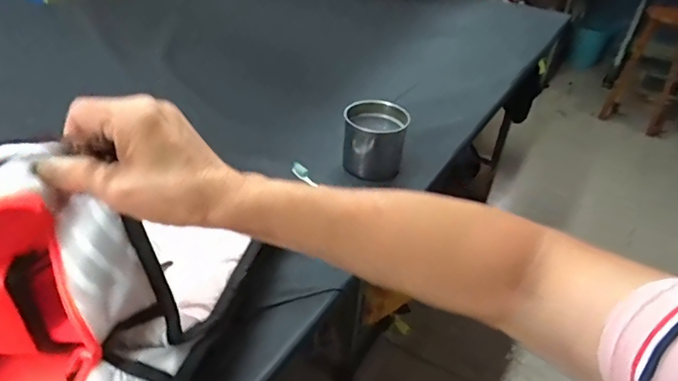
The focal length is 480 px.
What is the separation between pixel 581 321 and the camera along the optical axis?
311 millimetres

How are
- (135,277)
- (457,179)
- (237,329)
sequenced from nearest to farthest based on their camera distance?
1. (135,277)
2. (237,329)
3. (457,179)

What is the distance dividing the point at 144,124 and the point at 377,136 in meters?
0.478

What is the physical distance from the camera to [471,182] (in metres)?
1.290

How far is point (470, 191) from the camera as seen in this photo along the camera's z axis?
1324mm

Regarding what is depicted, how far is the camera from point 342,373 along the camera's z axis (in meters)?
1.044

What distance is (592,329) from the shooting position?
0.308 metres

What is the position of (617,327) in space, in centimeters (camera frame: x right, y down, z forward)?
(14.8, 7.3, 25.6)

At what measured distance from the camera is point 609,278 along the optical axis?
1.012ft

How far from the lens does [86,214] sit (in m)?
0.312

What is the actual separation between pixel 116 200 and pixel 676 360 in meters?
0.312

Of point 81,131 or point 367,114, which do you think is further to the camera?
point 367,114

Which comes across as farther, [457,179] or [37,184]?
[457,179]

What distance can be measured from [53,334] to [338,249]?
0.216 m

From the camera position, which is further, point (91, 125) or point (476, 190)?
point (476, 190)

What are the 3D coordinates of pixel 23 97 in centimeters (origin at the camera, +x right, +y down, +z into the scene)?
(-53.2, -15.6, 81.2)

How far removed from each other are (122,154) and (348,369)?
85.2 cm

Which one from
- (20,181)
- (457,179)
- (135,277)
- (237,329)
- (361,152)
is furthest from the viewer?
(457,179)

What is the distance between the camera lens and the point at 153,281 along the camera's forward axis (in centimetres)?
33.7

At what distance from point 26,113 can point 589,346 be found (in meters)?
0.853

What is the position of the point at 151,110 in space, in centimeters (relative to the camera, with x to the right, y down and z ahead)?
(-11.4, -4.8, 29.3)

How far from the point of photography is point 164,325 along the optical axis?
1.152ft

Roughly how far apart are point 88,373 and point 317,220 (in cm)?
17.6
